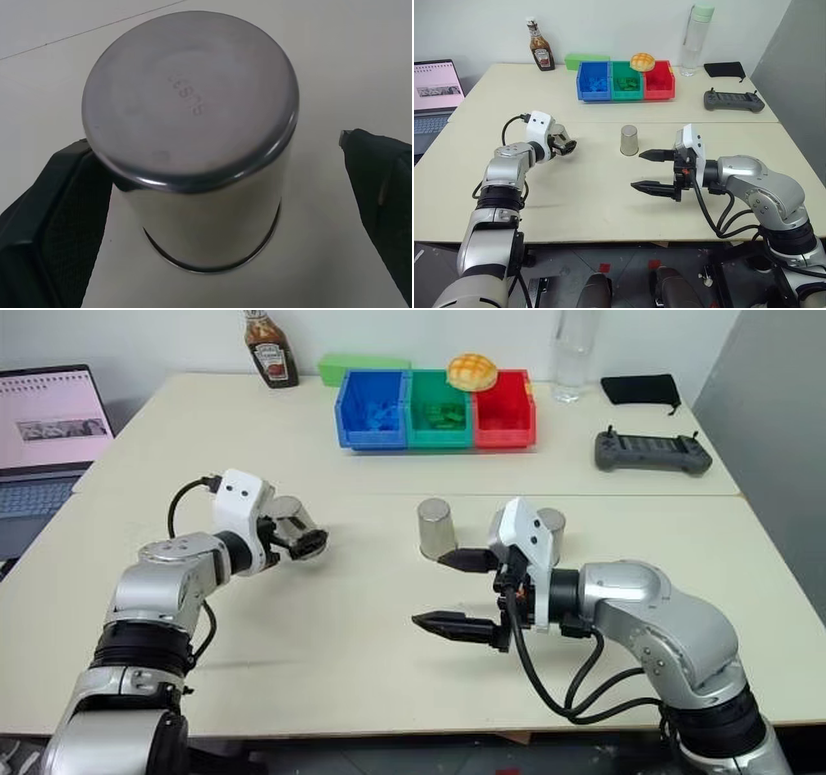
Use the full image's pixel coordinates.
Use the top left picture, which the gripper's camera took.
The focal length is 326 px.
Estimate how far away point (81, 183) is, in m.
0.068
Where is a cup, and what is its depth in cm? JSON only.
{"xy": [192, 137], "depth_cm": 6.4}
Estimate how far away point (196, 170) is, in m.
0.061
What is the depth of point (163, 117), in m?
0.067
